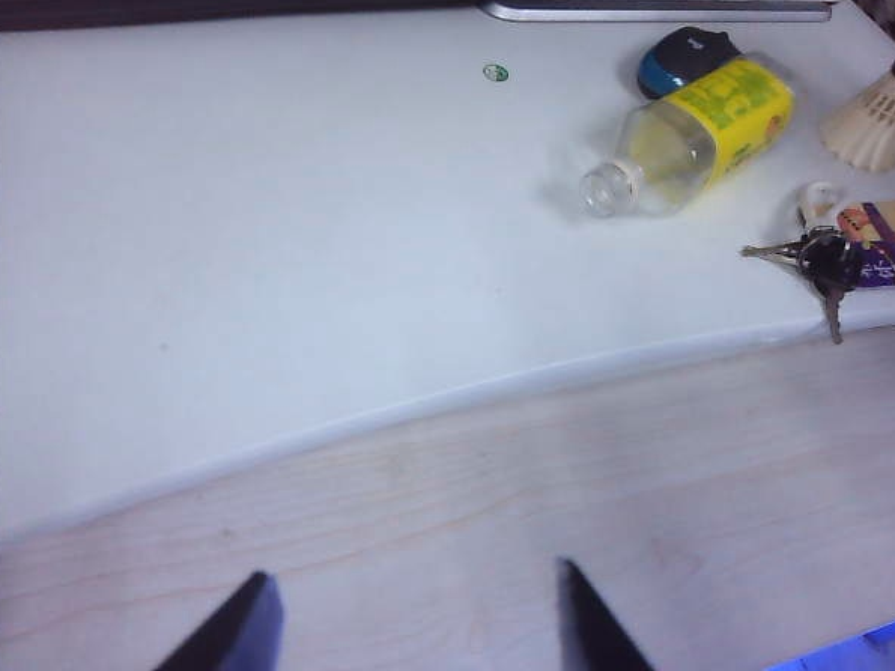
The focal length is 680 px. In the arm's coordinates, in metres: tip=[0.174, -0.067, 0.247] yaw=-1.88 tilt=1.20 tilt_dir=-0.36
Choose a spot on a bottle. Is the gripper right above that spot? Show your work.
Bottle: at (683, 140)
Going straight down, the gripper lands: below the picture
Offset right in the picture ≈ 0.139 m
Offset up in the picture ≈ 0.298 m
Picture right, in the arm's axes = (cos(yaw), sin(yaw)) = (cos(-1.88), sin(-1.88)) = (-0.304, -0.953)
Picture up, in the arm's axes = (-sin(yaw), cos(yaw)) = (0.953, -0.304)
Move = offset right × picture right + offset up × picture up = 0.139 × (-0.304, -0.953) + 0.298 × (0.953, -0.304) = (0.242, -0.223) m
New position = tip + move = (0.174, -0.067) + (0.242, -0.223) = (0.416, -0.290) m
Distance to move = √(0.242² + (-0.223)²) = 0.329 m
Lined up (within 0.02 m)? 0.329 ≥ 0.02, so no
